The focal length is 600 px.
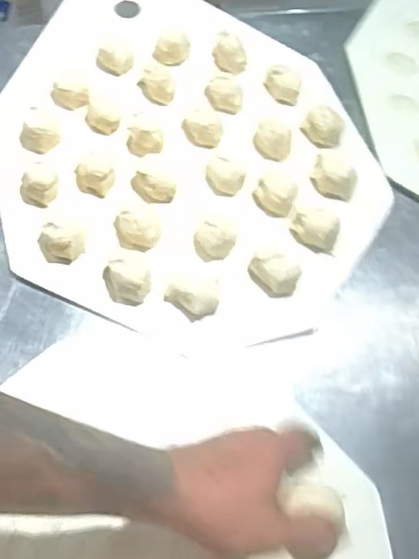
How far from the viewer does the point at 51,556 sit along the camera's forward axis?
0.460m

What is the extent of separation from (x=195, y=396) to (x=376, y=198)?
10.95 inches

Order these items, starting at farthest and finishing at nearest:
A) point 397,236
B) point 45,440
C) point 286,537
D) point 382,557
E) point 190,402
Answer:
1. point 397,236
2. point 190,402
3. point 382,557
4. point 286,537
5. point 45,440

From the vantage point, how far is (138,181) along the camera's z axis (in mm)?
596

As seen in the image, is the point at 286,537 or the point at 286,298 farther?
the point at 286,298

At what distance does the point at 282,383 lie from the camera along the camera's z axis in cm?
55.6

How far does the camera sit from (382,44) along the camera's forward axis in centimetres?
72.2

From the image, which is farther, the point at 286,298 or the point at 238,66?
the point at 238,66

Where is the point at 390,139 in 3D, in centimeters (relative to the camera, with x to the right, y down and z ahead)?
(19.4, -15.3, 66.0)

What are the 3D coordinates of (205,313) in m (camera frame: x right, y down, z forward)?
(-0.005, 0.030, 0.553)

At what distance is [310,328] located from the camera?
58.1 cm

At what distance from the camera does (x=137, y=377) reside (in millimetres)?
542

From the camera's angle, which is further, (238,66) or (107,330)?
(238,66)

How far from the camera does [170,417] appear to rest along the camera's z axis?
535mm

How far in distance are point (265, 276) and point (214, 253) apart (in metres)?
0.052

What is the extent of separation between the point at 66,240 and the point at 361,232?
0.966 feet

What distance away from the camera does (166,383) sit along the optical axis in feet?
1.787

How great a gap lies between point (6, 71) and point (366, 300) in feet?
1.571

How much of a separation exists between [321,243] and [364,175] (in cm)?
10.2

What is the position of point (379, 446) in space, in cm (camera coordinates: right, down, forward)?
(14.1, 13.8, 54.6)

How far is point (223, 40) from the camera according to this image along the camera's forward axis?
2.167ft

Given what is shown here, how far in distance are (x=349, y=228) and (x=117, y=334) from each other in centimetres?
25.5

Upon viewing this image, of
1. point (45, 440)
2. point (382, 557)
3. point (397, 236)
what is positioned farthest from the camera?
point (397, 236)
